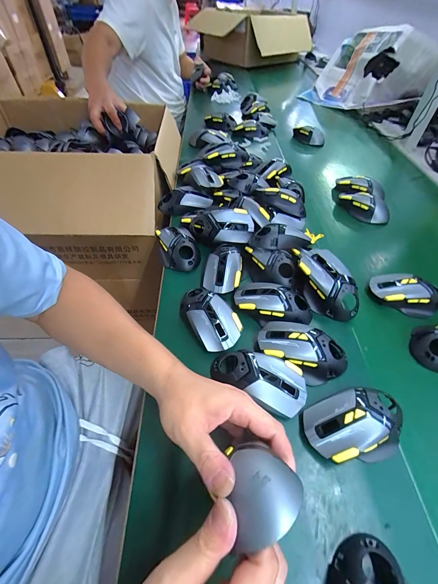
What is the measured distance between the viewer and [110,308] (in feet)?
1.14

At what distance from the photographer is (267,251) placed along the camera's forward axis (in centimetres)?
45.5

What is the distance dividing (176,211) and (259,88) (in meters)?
1.13

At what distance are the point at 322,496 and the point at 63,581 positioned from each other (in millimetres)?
304

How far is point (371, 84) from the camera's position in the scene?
1.12 m

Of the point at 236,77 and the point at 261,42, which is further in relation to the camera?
the point at 261,42

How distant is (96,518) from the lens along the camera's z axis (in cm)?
34.5

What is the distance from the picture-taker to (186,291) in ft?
1.41

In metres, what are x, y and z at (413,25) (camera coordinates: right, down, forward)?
(0.682, -0.933, 0.939)

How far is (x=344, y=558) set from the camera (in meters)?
0.24

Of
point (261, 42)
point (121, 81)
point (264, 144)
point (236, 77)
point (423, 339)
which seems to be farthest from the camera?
point (261, 42)

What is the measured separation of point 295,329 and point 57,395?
0.37 m

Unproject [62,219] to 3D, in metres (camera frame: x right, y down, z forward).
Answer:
(-0.362, -0.168, 0.617)

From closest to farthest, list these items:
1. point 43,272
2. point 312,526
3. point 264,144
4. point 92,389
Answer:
point 312,526, point 43,272, point 92,389, point 264,144

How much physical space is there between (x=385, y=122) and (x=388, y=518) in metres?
1.27

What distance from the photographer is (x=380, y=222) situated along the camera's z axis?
23.39 inches

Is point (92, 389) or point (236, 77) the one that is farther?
point (236, 77)

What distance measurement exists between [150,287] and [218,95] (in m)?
0.89

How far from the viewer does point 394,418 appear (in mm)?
292

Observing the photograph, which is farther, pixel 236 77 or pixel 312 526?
pixel 236 77

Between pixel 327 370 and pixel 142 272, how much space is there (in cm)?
65.9

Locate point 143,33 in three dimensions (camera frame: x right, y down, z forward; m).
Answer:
(-0.273, -0.933, 0.968)

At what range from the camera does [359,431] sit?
28.4 centimetres
